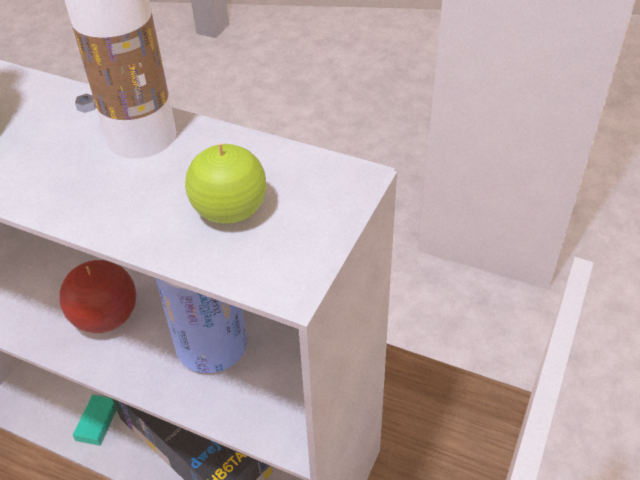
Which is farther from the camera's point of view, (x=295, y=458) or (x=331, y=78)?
(x=331, y=78)

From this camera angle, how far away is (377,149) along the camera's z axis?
8.921 feet

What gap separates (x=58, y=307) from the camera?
82.2cm

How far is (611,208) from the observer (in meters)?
2.480

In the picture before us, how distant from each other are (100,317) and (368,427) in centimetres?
31.0

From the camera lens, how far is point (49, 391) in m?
1.016

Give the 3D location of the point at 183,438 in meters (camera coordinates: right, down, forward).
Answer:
(-0.159, 0.231, 0.884)

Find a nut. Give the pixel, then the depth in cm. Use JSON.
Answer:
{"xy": [85, 103], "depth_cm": 67.8}

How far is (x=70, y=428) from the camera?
3.204ft

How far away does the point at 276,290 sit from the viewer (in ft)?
1.749

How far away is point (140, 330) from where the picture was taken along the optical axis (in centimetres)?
79.7

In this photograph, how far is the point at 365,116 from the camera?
2.854 meters

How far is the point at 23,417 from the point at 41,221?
501mm

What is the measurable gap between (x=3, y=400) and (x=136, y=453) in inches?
8.14

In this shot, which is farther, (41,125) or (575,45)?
(575,45)

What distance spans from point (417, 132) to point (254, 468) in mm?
2061

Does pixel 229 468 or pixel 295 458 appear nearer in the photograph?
pixel 295 458

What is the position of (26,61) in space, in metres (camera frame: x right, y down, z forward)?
(-1.228, -0.747, 3.175)
